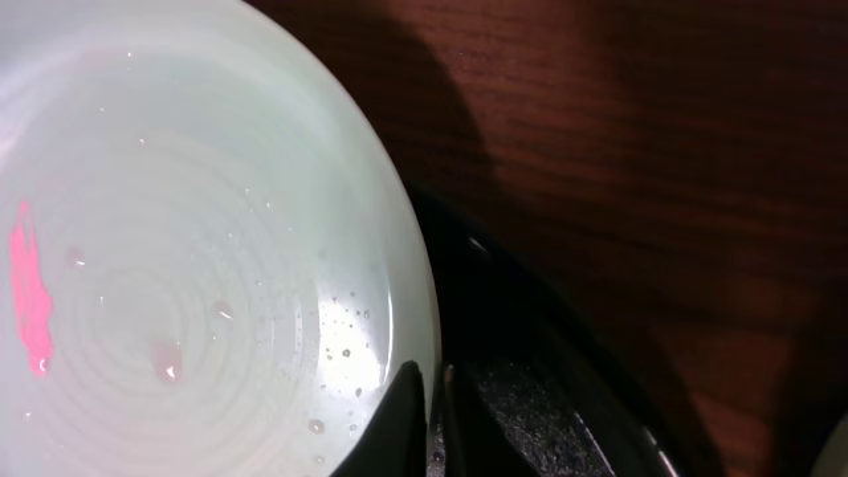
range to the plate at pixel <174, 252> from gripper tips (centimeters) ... 8.9
